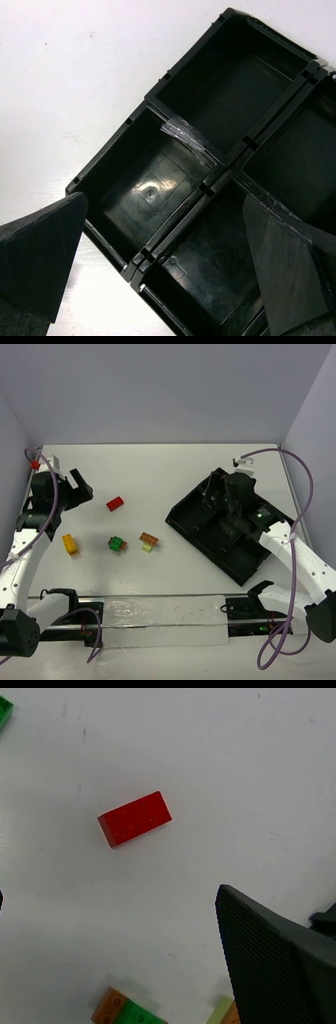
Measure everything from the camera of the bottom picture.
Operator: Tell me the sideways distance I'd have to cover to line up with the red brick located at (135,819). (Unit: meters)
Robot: Looks like 0.016 meters to the right.
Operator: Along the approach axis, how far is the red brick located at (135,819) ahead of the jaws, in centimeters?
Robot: Around 16.3 centimeters forward.
